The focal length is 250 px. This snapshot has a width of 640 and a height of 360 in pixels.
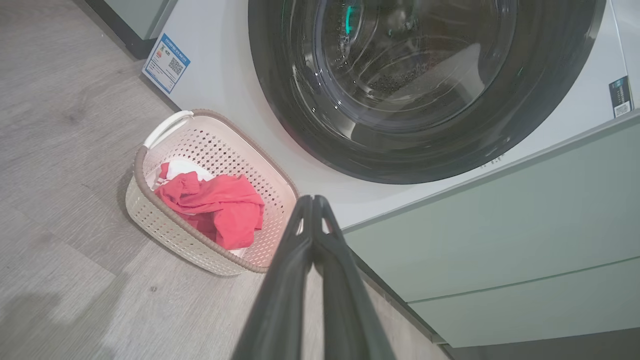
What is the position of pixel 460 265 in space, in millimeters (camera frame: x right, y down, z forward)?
(413, 225, 713)

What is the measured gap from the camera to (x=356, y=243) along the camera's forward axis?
74.6 cm

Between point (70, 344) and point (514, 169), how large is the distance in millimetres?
808

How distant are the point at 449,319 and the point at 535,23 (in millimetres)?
970

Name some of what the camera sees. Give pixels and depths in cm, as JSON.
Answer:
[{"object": "basket", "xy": [149, 200], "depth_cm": 32.9}, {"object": "door", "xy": [420, 85], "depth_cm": 45.0}, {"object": "clothes", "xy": [219, 207], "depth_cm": 43.8}]

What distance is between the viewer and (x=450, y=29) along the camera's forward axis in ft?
1.246

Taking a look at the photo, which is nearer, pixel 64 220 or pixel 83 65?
pixel 64 220

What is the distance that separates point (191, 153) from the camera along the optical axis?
1.732 ft

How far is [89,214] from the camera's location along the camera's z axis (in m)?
0.391

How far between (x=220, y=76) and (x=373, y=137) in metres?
0.336

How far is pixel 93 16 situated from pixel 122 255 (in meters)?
0.564

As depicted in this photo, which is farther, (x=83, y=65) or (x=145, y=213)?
(x=83, y=65)

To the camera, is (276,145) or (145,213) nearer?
(145,213)

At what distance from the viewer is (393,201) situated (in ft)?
1.950

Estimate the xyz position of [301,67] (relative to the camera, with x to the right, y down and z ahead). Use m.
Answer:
(-0.033, -0.214, 0.429)

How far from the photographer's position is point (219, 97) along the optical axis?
0.527 meters

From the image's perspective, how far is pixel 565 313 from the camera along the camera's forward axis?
0.749 meters

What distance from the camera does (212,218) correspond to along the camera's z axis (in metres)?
0.445
